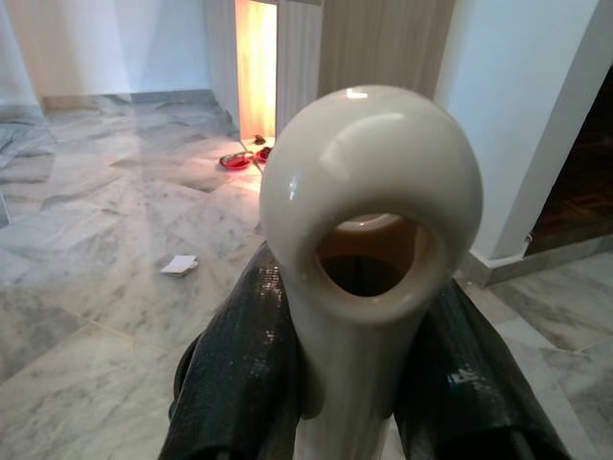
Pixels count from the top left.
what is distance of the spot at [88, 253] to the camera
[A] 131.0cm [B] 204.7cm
A
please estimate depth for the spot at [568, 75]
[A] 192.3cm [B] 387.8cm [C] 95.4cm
C
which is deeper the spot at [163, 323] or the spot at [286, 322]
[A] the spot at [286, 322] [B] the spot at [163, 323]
B
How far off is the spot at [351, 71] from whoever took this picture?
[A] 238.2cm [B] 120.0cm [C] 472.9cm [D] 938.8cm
B
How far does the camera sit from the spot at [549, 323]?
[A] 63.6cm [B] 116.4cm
B
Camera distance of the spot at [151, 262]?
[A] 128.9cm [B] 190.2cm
A
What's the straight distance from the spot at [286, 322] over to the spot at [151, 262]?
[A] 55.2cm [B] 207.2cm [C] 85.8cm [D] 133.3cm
D
